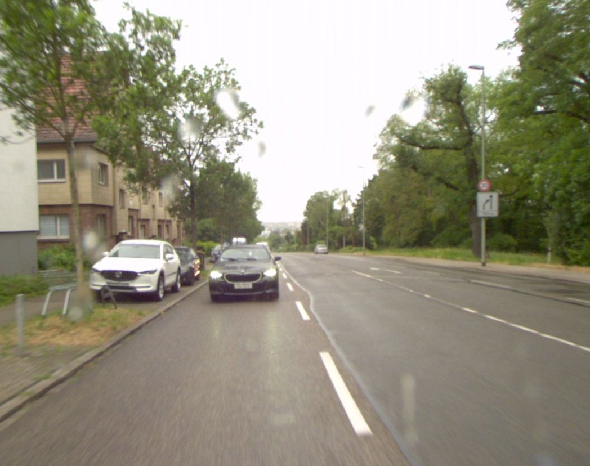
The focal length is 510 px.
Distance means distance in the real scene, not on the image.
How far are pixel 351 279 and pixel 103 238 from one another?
12940 millimetres

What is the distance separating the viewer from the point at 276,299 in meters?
14.8

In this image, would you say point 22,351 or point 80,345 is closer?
point 22,351

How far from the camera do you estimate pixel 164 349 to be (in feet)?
26.3

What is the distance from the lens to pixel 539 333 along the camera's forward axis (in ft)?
29.4

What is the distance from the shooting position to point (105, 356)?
24.4 feet

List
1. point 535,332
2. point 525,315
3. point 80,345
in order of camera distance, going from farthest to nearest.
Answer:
point 525,315
point 535,332
point 80,345

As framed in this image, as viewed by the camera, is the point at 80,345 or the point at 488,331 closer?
the point at 80,345

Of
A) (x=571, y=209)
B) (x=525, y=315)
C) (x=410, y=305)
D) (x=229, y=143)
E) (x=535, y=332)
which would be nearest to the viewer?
(x=535, y=332)

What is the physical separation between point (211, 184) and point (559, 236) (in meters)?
17.2

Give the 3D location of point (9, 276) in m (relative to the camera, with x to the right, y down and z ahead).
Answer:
(-8.96, 1.35, 15.07)

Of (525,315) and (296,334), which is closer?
(296,334)

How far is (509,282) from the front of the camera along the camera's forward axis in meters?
19.7

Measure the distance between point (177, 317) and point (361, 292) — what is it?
250 inches

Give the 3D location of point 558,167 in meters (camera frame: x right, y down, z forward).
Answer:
(12.28, -3.06, 25.89)

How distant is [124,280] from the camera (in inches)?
500

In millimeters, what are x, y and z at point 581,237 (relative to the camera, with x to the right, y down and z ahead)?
(12996, 231, 25218)

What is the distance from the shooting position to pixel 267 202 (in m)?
53.7

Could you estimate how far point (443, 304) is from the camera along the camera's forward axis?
1279 centimetres

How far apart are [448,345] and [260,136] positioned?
1662cm

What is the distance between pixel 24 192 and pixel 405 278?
14740mm

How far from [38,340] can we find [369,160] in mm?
53521

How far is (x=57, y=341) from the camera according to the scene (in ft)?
25.8
